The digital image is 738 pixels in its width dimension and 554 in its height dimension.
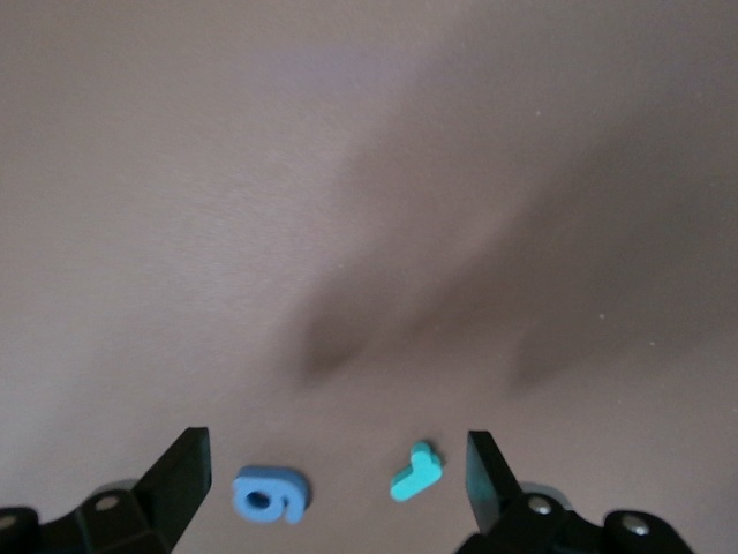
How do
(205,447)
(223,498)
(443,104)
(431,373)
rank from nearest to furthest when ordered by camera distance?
(205,447)
(443,104)
(431,373)
(223,498)

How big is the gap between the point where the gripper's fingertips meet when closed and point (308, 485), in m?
0.06

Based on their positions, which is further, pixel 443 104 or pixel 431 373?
pixel 431 373

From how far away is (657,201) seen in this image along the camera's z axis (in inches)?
6.62

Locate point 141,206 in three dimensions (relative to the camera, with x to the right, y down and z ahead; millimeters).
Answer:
(-97, -31, 186)

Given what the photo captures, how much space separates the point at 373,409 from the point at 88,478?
0.15 m

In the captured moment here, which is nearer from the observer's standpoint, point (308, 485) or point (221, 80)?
point (221, 80)

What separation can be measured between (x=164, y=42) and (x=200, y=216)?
68 mm

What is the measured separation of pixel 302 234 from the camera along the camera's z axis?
0.18 m

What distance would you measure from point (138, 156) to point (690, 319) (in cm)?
23.3

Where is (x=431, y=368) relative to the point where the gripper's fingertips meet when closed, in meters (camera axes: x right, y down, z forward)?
(0.036, -0.021, 0.027)

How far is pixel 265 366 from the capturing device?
19.7 centimetres

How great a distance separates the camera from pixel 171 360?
0.20m

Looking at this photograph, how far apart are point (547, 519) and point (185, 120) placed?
181mm

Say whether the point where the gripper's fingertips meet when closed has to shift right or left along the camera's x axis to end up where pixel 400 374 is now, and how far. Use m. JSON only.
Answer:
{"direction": "right", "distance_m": 0.023}

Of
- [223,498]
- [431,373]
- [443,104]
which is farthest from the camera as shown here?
[223,498]

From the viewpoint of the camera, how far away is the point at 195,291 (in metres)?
0.19

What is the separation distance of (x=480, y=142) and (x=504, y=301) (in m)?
0.06

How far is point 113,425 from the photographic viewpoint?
211 mm

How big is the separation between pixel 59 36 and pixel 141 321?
0.389ft

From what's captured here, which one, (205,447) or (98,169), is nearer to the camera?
(205,447)

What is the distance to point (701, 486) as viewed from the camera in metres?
0.19

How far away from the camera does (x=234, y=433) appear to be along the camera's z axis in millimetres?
206

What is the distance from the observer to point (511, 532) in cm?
9.5

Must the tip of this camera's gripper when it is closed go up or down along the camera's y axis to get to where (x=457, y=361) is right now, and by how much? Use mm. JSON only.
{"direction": "up", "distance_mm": 25}

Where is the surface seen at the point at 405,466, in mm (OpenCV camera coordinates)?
(15, 86, 202)

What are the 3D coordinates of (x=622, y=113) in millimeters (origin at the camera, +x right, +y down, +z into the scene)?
(92, -61, 163)
